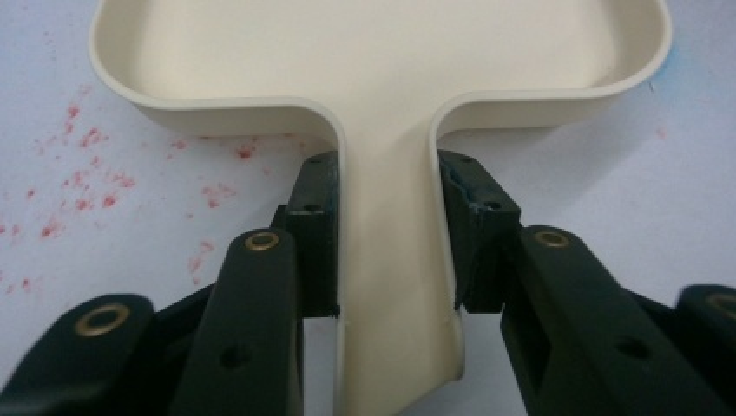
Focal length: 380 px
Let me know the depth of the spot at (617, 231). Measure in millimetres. Looks like 127 millimetres.
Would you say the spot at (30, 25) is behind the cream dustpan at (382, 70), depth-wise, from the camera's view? yes
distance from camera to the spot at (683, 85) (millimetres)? Looks like 137 millimetres.
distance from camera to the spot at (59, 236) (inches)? Around 5.4 inches.
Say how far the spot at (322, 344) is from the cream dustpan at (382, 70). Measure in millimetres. roughly 95 millimetres
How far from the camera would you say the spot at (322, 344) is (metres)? Maybe 0.124 metres.
